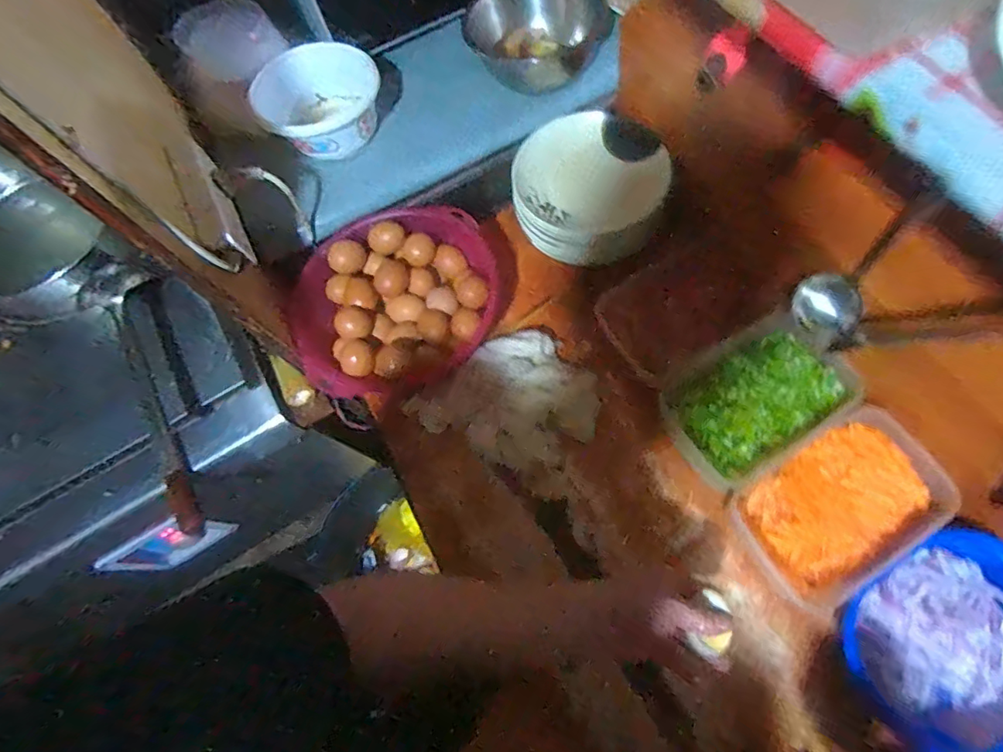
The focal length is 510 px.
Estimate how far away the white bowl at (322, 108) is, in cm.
72.3
